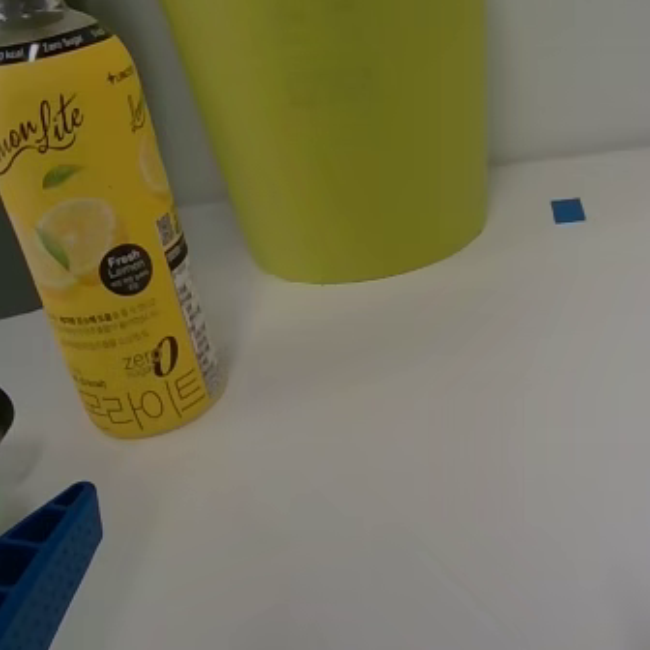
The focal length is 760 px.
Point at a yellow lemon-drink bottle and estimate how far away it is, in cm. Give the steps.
Position in the image: (93, 206)
Endpoints: (3, 202), (159, 150)
Size in pixels = √((159 - 3)² + (202 - 150)²) = 164 px
True size ≈ 6.2 cm
Distance from the camera = focal length · true size / size in pixels = 760 · 6.2 / 164 = 28.7 cm
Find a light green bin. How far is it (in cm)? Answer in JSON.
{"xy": [335, 45], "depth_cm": 37.0}
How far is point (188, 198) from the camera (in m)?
0.609
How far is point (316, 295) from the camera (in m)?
0.432
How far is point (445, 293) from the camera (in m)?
0.411
